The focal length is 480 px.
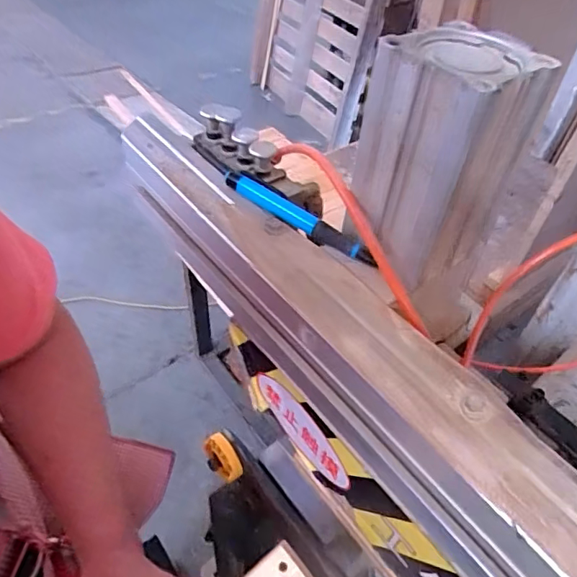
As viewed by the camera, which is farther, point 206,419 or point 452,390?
point 206,419

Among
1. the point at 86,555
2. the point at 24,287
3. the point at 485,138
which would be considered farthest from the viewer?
the point at 24,287

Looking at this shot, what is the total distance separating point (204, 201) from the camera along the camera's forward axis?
33.7 cm

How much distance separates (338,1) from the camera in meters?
2.127

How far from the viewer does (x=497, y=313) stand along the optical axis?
0.998m

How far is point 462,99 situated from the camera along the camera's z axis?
0.212m

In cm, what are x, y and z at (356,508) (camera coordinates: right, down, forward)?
(4.6, 15.0, 33.2)

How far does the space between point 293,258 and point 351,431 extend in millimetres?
111

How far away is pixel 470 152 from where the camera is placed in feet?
0.756

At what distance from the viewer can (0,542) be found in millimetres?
436

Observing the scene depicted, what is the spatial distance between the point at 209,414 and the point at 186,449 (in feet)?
0.380

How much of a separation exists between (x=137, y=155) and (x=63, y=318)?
0.500 feet

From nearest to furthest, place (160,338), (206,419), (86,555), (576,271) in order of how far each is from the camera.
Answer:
(86,555), (576,271), (206,419), (160,338)

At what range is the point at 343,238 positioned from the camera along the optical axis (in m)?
0.301

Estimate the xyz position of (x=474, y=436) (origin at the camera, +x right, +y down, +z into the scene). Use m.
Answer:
(0.086, 0.068, 0.223)

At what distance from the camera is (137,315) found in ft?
5.523

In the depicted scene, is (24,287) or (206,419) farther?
(206,419)

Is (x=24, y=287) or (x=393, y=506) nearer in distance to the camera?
(x=393, y=506)

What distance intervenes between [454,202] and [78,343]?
327 millimetres

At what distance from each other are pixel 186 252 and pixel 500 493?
0.925 ft

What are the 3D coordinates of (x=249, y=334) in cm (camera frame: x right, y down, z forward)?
(-2.8, 3.4, 35.6)

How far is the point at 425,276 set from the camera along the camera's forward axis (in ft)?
0.952

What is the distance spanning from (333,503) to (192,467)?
3.578 feet
